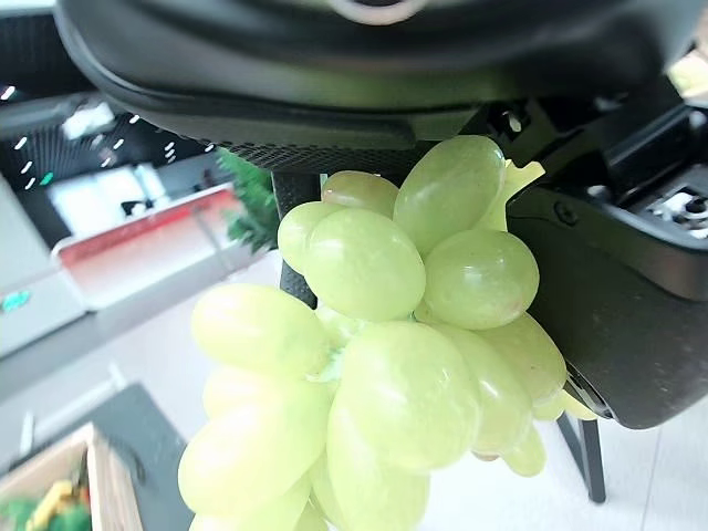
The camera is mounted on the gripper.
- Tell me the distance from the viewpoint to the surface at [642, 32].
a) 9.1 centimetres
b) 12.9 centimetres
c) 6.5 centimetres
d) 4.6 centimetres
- d
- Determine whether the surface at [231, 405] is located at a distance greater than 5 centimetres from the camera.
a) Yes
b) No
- a
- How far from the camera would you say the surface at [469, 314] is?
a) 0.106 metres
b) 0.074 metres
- b
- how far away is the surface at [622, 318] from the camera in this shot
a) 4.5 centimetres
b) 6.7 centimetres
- b
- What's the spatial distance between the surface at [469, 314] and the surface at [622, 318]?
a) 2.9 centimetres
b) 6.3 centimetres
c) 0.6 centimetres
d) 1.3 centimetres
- a
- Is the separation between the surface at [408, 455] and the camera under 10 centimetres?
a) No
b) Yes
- b
